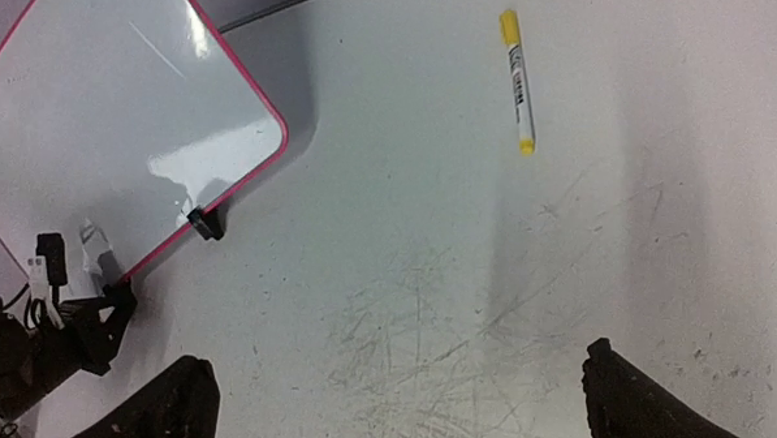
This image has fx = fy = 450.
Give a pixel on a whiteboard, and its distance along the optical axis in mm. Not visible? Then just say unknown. (120,95), 352 millimetres
